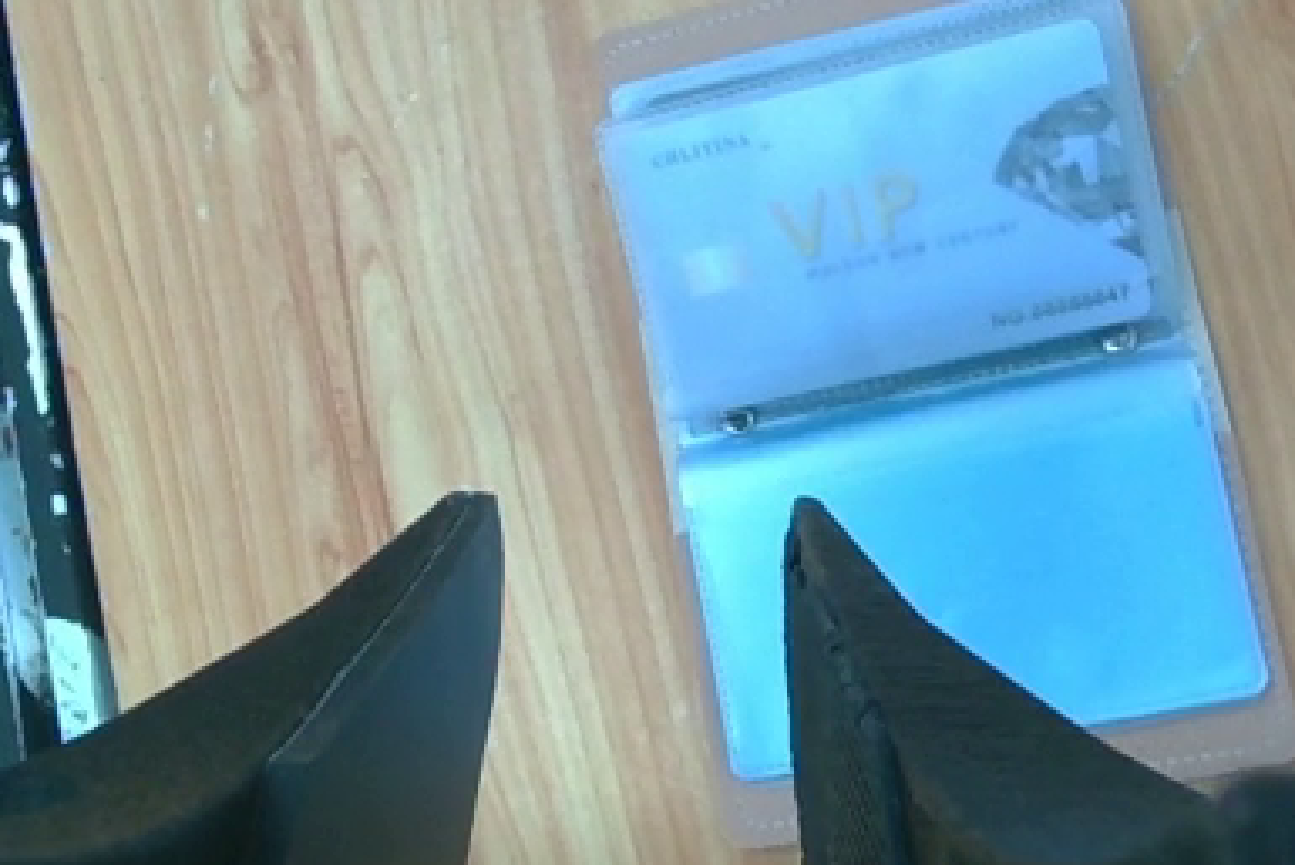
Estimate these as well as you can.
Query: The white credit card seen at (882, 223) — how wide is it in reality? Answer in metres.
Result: It's about 0.06 m across.
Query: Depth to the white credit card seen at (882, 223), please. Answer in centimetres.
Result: The camera is 26 cm from the white credit card seen at (882, 223).
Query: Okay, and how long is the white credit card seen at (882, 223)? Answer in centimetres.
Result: Around 9 cm, longest side.
